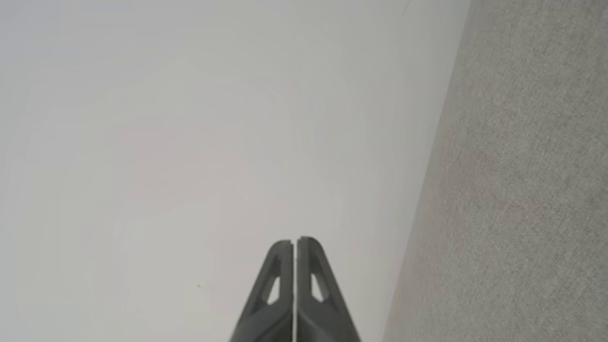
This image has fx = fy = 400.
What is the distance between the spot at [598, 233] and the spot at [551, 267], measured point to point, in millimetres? approximately 36 mm
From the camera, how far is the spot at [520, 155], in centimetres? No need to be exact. approximately 24 cm
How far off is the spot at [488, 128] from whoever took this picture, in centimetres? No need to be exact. approximately 29 cm
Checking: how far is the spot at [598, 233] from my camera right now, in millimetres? approximately 181 mm
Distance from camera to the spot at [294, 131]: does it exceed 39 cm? yes
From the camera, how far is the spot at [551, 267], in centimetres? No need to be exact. approximately 21 cm
